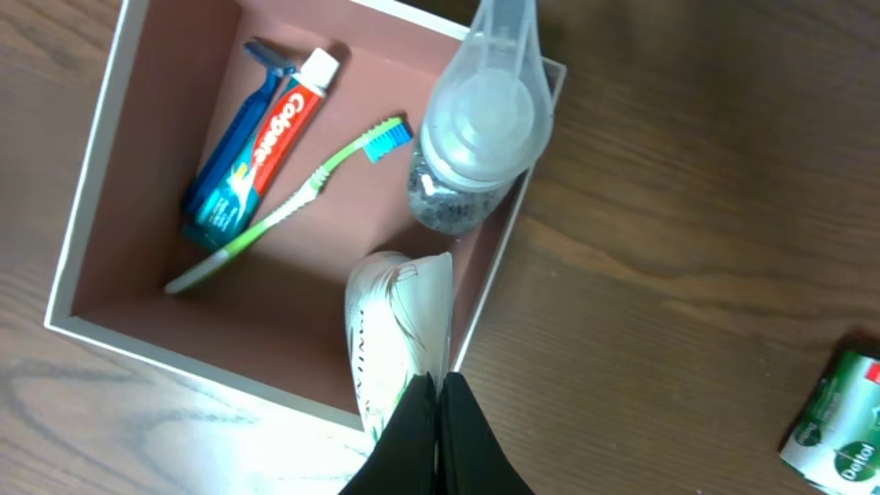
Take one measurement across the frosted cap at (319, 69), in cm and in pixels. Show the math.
True size: about 2.0 cm
Edge pixels: (310, 83), (330, 55)
Size in pixels = sqrt((330 - 310)^2 + (83 - 55)^2) = 34 px
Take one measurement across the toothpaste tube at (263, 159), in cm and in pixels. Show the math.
True size: about 14.5 cm
Edge pixels: (202, 246), (334, 59)
Size in pixels = sqrt((334 - 202)^2 + (246 - 59)^2) = 229 px
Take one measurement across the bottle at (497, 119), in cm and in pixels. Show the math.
True size: about 3.5 cm
Edge pixels: (431, 96), (547, 137)
Size in pixels = sqrt((547 - 431)^2 + (137 - 96)^2) = 123 px
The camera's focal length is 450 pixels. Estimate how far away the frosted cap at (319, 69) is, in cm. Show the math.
Distance from the camera = focal length * true size / size in pixels = 450 * 2.0 / 34 = 26.5 cm
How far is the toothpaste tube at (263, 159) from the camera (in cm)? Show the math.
Distance from the camera = focal length * true size / size in pixels = 450 * 14.5 / 229 = 28.5 cm
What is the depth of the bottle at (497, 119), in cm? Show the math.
Distance from the camera = focal length * true size / size in pixels = 450 * 3.5 / 123 = 12.8 cm
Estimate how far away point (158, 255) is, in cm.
27.7
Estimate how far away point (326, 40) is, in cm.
27.6
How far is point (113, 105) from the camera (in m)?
0.202
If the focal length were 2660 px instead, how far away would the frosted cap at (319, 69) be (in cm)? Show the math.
Distance from the camera = focal length * true size / size in pixels = 2660 * 2.0 / 34 = 156.5 cm
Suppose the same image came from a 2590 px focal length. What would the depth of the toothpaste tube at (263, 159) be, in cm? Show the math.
Distance from the camera = focal length * true size / size in pixels = 2590 * 14.5 / 229 = 164.0 cm
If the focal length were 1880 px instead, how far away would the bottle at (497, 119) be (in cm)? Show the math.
Distance from the camera = focal length * true size / size in pixels = 1880 * 3.5 / 123 = 53.5 cm
